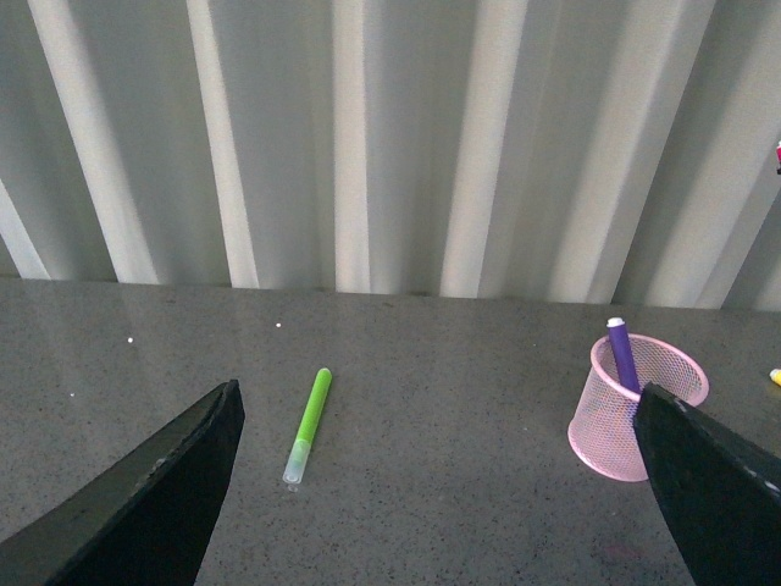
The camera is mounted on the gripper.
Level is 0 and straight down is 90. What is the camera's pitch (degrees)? 30°
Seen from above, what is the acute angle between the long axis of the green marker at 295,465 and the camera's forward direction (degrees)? 5°
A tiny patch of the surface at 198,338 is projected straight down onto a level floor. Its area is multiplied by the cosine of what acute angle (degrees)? 0°
